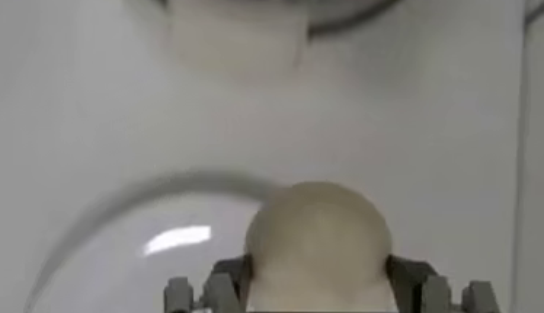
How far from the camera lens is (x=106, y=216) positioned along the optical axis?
455 mm

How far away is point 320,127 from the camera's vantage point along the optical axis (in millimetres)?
491

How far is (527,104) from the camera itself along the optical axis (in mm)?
526

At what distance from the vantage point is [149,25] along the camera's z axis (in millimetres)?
473

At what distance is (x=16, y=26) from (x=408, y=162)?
408 mm

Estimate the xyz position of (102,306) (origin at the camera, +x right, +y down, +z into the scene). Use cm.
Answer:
(-15.1, 13.4, 43.5)

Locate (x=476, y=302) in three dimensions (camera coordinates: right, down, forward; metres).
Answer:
(0.072, 0.051, 0.163)

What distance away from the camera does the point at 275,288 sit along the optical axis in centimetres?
21.6

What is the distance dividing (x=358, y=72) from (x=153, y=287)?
0.973ft

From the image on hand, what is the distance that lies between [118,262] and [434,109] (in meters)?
0.35

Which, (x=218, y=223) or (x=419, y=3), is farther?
(x=419, y=3)

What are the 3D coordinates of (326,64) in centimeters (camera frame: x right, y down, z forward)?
(5.8, -9.6, 49.7)

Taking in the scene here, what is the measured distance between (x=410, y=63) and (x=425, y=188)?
136mm

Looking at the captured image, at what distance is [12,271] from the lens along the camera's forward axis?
0.44 meters

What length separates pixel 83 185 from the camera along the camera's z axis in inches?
17.86

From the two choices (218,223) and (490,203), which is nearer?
(218,223)

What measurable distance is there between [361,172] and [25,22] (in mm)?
357

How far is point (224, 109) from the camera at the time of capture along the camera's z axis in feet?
1.57

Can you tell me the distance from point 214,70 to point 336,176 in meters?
0.16

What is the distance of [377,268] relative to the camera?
0.22 metres
